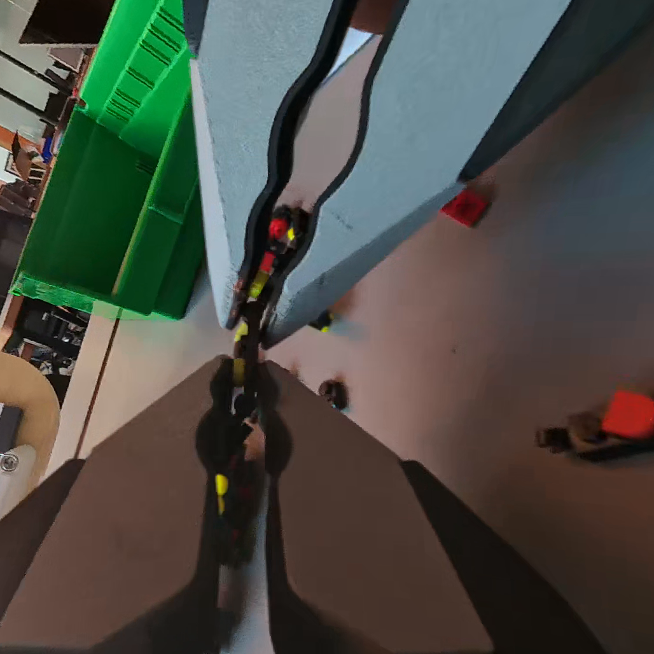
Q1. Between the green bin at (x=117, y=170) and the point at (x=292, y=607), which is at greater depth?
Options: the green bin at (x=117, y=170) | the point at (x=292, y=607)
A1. the green bin at (x=117, y=170)

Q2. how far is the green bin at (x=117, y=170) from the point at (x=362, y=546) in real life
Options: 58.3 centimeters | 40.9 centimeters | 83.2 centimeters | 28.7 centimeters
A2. 58.3 centimeters

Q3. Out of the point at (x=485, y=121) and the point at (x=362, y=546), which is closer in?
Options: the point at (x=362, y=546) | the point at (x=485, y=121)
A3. the point at (x=362, y=546)

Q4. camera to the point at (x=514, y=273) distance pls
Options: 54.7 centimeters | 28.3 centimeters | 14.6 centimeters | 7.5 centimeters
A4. 14.6 centimeters

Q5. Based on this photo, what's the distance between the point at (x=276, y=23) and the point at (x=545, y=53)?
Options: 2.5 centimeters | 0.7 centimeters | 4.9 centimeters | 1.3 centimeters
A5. 4.9 centimeters

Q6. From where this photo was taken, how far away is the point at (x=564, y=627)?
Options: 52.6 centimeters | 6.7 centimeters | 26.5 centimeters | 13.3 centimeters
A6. 6.7 centimeters

